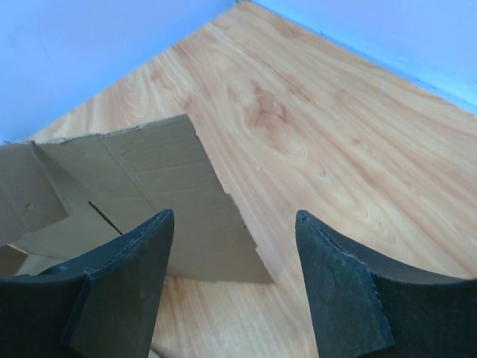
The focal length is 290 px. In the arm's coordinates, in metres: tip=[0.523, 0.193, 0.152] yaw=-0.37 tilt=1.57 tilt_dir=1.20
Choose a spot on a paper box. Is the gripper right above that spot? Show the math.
Paper box: pixel (149, 171)
Going straight down, the gripper lands at: (284, 298)
Error right in the image ≈ -0.046 m
Error up in the image ≈ 0.036 m
Image right, in the arm's axes = (cos(yaw), sin(yaw)) = (cos(-0.37), sin(-0.37)) = (0.932, -0.362)
Image up, in the arm's axes = (-sin(yaw), cos(yaw)) = (0.362, 0.932)
Move = error right × image right + error up × image up = -0.046 × (0.932, -0.362) + 0.036 × (0.362, 0.932) = (-0.030, 0.050) m
New position = tip + move = (0.523, 0.193) + (-0.030, 0.050) = (0.493, 0.243) m
Length of the move = √((-0.030)² + 0.050²) = 0.058 m
Lined up (within 0.02 m)? 0.058 ≥ 0.02, so no
